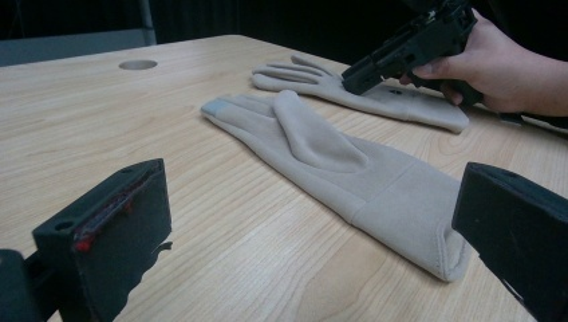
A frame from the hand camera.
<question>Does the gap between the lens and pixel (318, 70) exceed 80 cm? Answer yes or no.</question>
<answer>No</answer>
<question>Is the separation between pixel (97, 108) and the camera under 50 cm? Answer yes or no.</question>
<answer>Yes</answer>
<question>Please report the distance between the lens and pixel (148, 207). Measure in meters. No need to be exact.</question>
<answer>Its depth is about 0.08 m.</answer>
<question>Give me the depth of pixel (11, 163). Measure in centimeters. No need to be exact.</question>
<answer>Depth: 21 cm.</answer>
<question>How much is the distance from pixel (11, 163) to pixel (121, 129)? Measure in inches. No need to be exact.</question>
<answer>Approximately 3 in.</answer>
